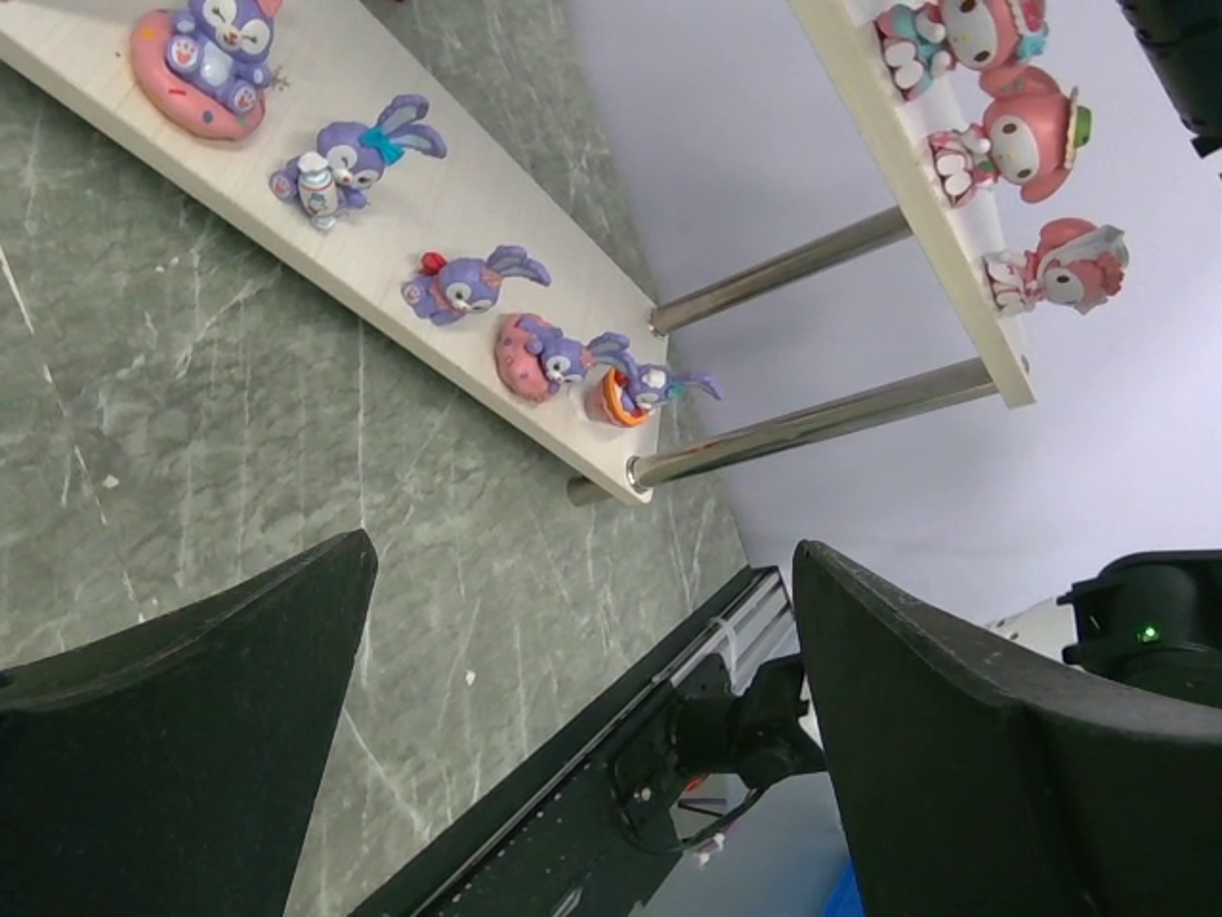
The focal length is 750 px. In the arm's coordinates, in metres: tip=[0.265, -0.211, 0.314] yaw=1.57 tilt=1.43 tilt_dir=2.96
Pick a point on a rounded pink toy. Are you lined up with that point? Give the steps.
Rounded pink toy: at (986, 37)
Spot straight below the gripper: (51, 694)
Error right in the picture ≈ 0.122 m
Error up in the picture ≈ 0.222 m
Picture right, in the arm's axes = (cos(yaw), sin(yaw)) = (cos(1.57), sin(1.57)) = (0.001, 1.000)
Picture up, in the arm's axes = (-sin(yaw), cos(yaw)) = (-1.000, 0.001)
Move = error right × picture right + error up × picture up = 0.122 × (0.001, 1.000) + 0.222 × (-1.000, 0.001) = (-0.222, 0.122) m
Goal = tip + move = (0.265, -0.211) + (-0.222, 0.122) = (0.043, -0.089) m
Length of the move = √((-0.222)² + 0.122²) = 0.253 m
Lined up (within 0.02 m)? 0.253 ≥ 0.02, so no
